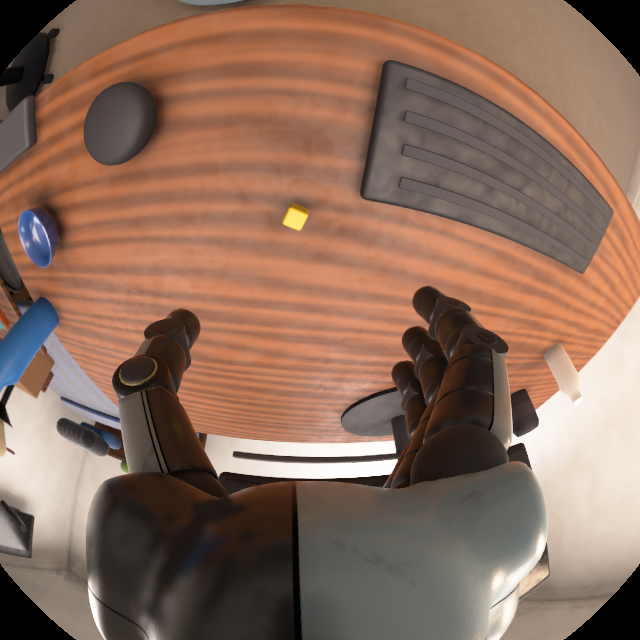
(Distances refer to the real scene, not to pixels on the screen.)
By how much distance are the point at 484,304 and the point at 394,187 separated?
27.3cm

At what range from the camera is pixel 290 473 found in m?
2.36

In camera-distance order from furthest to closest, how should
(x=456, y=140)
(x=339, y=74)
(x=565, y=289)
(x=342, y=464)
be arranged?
(x=342, y=464) → (x=565, y=289) → (x=456, y=140) → (x=339, y=74)

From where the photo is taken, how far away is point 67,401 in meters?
1.30

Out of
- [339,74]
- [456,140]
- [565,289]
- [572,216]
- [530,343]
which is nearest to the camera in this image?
[339,74]

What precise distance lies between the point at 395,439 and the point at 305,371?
1.102ft

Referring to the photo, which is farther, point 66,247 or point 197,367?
point 197,367

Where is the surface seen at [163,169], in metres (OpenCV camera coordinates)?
(-0.179, -0.172, 0.199)

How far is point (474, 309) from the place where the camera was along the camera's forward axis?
362 mm

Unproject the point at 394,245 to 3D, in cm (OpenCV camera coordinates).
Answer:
(9.3, -9.3, 28.4)

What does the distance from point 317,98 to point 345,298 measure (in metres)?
0.26

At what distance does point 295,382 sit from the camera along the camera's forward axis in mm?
497

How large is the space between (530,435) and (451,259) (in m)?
2.77

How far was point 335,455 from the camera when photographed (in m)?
2.58

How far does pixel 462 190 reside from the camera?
0.21m

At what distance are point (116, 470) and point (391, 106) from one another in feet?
12.29

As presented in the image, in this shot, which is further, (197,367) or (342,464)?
(342,464)

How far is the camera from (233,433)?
74.4 centimetres

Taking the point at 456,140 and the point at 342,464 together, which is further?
the point at 342,464

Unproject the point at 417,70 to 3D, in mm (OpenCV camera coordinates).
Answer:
(90, -232, 125)

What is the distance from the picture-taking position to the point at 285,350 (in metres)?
0.42

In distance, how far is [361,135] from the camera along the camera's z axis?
19.2 cm

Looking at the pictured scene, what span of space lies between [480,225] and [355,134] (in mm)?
183
